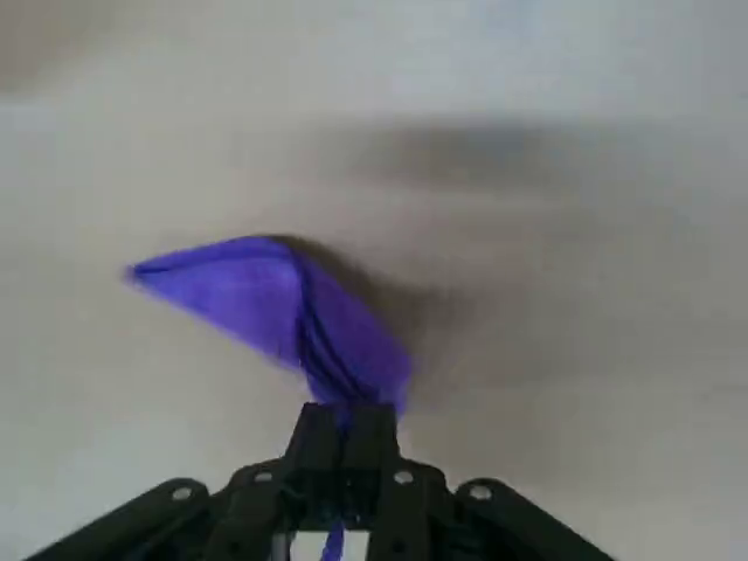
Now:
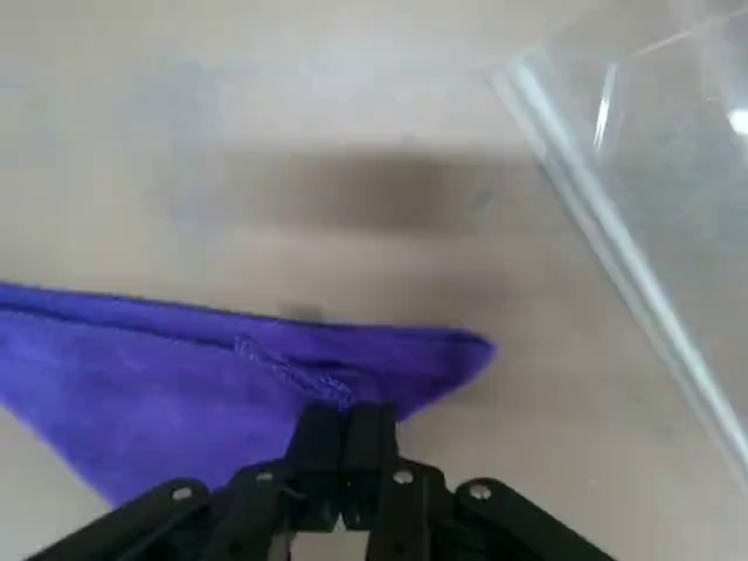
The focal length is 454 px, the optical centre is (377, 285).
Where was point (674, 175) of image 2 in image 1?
out of view
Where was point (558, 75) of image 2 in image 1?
out of view
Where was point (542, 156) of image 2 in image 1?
out of view
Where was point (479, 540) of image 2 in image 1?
on the gripper
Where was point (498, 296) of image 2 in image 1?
out of view
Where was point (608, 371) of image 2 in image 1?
out of view
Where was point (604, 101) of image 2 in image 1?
out of view
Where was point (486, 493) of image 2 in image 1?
on the gripper
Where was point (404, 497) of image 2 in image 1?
on the gripper
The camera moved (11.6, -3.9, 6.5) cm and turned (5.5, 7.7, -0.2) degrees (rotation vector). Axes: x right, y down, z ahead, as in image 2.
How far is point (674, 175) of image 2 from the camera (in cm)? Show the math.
Match in image 1: out of view, so can't triangulate
Estimated depth: about 18.0 cm
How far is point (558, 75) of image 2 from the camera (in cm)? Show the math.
Match in image 1: out of view, so can't triangulate
Estimated depth: about 17.1 cm
